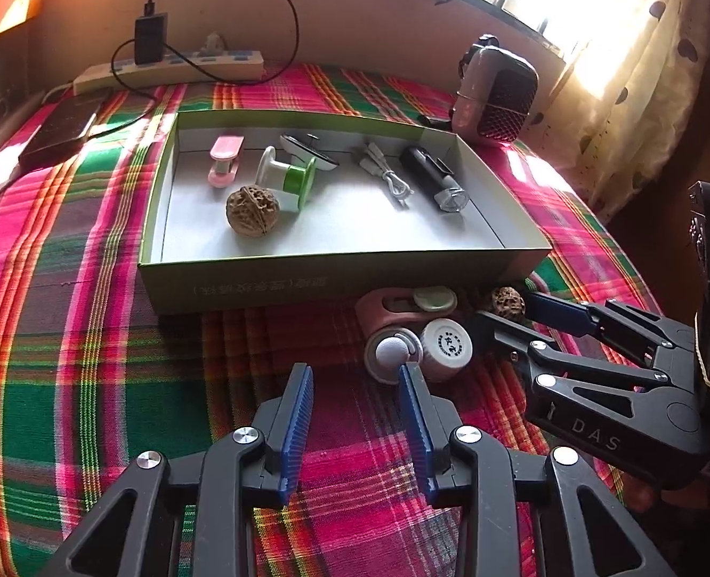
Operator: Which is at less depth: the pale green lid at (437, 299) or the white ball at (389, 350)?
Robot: The white ball
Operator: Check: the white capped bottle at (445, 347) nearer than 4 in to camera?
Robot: Nope
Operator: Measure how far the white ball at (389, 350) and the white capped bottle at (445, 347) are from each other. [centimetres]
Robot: 3.0 cm
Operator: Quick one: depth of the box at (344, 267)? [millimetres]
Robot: 144 mm
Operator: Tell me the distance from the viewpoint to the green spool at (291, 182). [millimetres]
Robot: 183 mm
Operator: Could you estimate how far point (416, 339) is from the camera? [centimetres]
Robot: 13.9 cm
